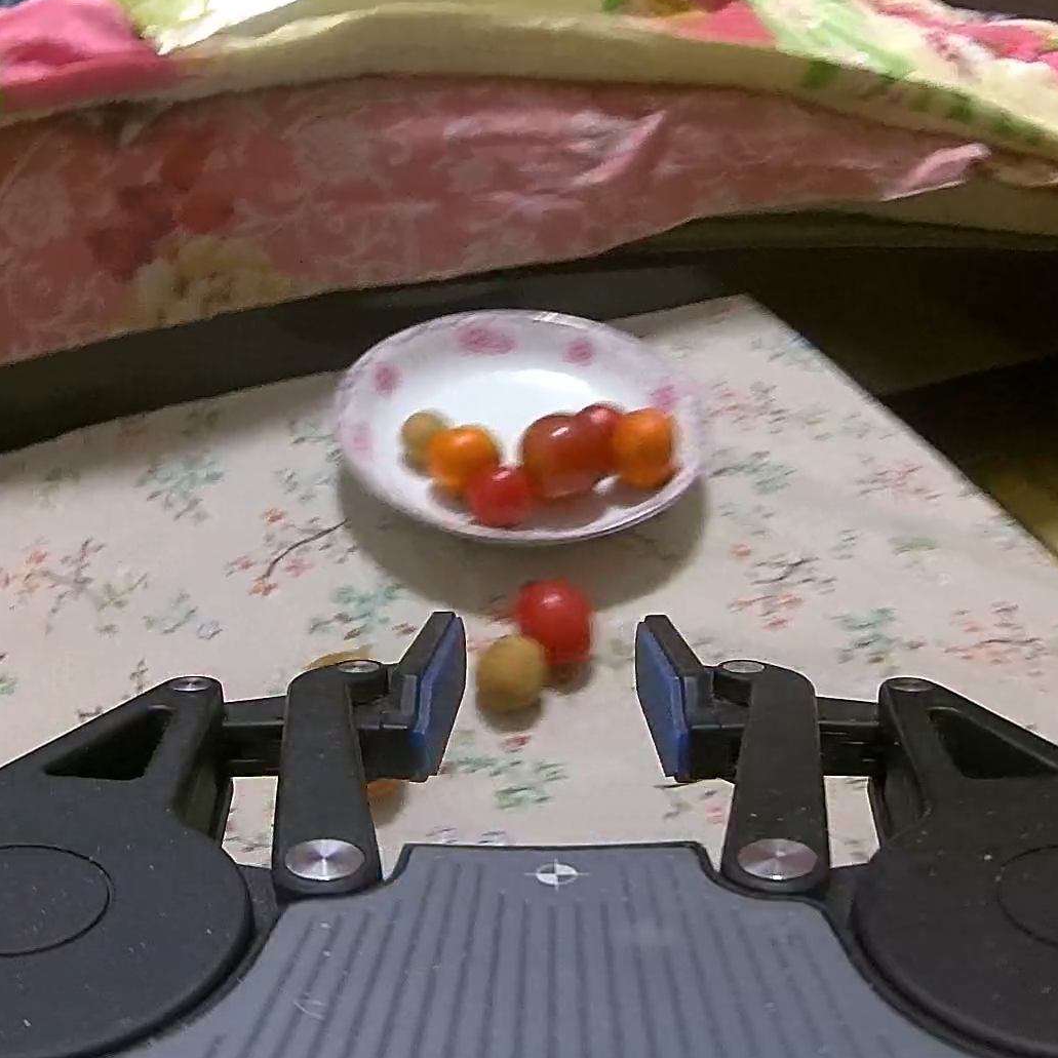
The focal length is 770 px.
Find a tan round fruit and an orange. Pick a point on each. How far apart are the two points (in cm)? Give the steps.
Tan round fruit: at (514, 662), depth: about 25.7 cm
Orange: at (463, 454), depth: about 32.6 cm
Difference across the image: about 7.6 cm
Depth difference = 32.6 - 25.7 = 6.9 cm
Distance = sqrt(difference across the image^2 + depth difference^2) = sqrt(7.6^2 + 6.9^2) = 10.3 cm
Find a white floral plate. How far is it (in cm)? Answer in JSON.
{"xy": [497, 370], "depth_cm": 41.3}
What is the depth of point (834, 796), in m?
0.24
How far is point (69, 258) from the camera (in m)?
0.31
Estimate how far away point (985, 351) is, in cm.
74.8
